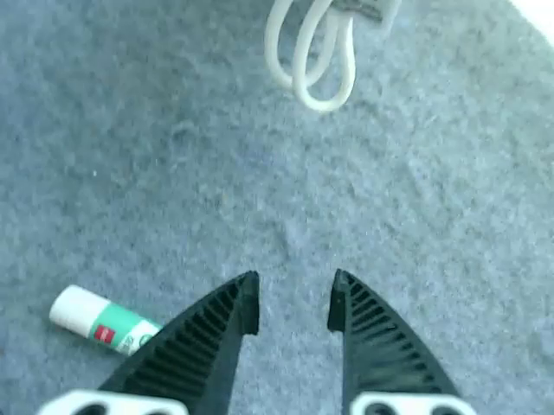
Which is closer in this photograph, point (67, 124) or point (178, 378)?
point (178, 378)

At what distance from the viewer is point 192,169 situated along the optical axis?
0.734ft

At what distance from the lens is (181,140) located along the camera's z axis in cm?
22.6

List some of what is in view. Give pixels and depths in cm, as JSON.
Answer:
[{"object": "glue stick", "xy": [99, 324], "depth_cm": 18.8}]

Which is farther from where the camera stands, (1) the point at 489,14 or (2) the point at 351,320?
(1) the point at 489,14

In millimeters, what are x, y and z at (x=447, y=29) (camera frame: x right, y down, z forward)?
(107, -118, 260)

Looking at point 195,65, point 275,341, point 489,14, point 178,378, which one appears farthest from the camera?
point 489,14

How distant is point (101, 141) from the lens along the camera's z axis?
221mm

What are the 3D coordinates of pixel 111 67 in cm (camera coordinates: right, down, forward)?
(-10.3, -8.3, 23.0)

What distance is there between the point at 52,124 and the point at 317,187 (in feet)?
0.505

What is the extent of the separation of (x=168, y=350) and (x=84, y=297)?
12.6 centimetres

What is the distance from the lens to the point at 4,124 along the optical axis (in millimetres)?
217

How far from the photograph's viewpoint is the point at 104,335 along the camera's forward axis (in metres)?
0.187

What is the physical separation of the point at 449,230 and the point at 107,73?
0.222 metres

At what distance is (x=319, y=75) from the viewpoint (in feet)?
0.778

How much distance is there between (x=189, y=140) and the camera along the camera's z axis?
0.743ft

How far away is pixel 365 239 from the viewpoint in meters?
0.228

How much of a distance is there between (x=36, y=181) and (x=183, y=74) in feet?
0.333
